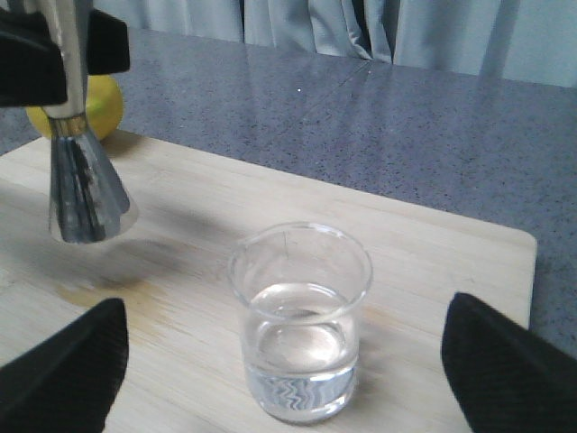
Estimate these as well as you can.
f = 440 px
[request] distance from the point at 255,52 to the point at 133,147?
A: 7.2 inches
B: 41.5 inches
C: 12.9 inches
D: 23.1 inches
[reply] C: 12.9 inches
[request] Nearer to camera: the point at 424,79, or the point at 4,198?
A: the point at 424,79
B: the point at 4,198
[reply] B: the point at 4,198
[request] Using depth, how far is the point at 4,198 from the point at 29,122?
A: 20.2 inches
B: 12.0 inches
C: 7.2 inches
D: 4.3 inches
[reply] C: 7.2 inches
[request] From the camera's point of view, is the point at 38,410 or the point at 224,197 farther away?
A: the point at 224,197
B: the point at 38,410
[reply] A: the point at 224,197
[request] the depth at the point at 29,122?
A: 9.9 inches
B: 17.4 inches
[reply] B: 17.4 inches
[request] For this image, determine the depth of the point at 133,147.
A: 29.8 inches
B: 13.9 inches
C: 20.3 inches
[reply] B: 13.9 inches
